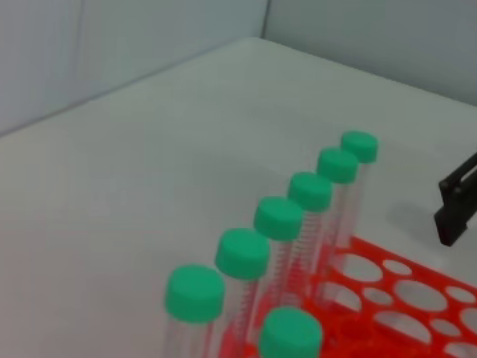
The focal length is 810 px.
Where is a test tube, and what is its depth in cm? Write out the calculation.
Position in the image: (292, 333)
Opposite edges: (260, 342), (321, 342)
Size in pixels = 321 - 260 = 61 px
Real size ~ 2.0 cm
Distance = focal length * real size / size in pixels = 810 * 2.0 / 61 = 26.6 cm
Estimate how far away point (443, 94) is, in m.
0.953
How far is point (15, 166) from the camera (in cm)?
57.4
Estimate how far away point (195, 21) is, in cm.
84.8
